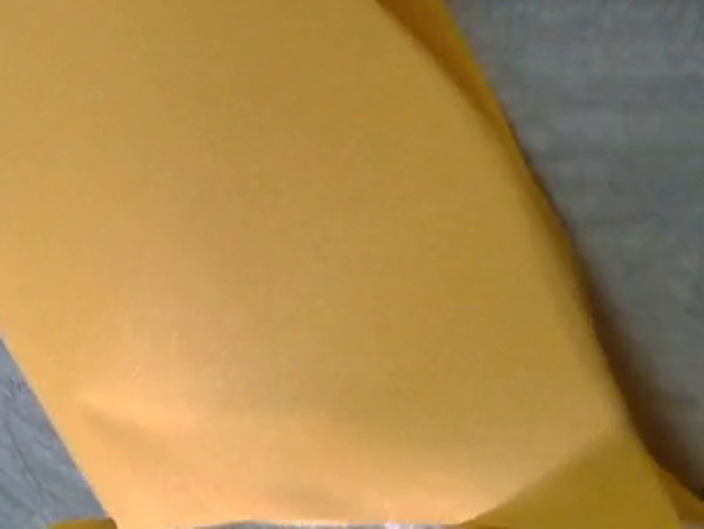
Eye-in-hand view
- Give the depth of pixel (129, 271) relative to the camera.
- It's roughly 10.3 centimeters from the lens.
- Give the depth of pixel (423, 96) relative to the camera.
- It's roughly 6.8 centimeters from the lens.
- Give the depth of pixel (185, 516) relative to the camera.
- It's roughly 13.3 centimeters from the lens.
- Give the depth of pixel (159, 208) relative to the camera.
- It's roughly 9.3 centimeters from the lens.
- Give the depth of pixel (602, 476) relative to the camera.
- It's roughly 7.7 centimeters from the lens.
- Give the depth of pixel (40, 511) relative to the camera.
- It's roughly 19.6 centimeters from the lens.
